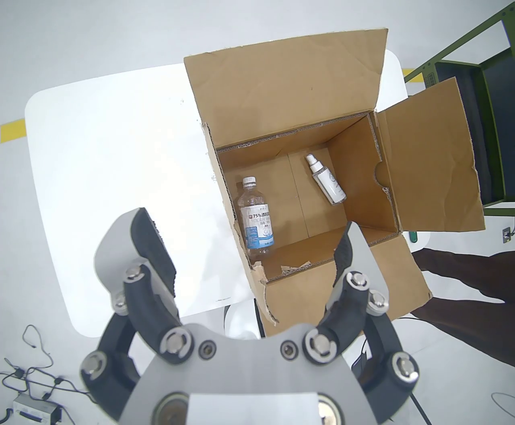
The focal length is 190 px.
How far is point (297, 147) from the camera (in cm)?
44.8
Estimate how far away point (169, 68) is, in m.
0.437
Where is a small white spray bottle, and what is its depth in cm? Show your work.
Location: (326, 181)
Endpoints: (308, 154), (340, 202)
Span in pixels = sqrt((340 - 308)^2 + (202 - 154)^2) = 58 px
True span: about 14.1 cm
Distance from the camera = focal length * true span / span in pixels = 190 * 14.1 / 58 = 46.2 cm
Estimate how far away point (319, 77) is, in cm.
28.1
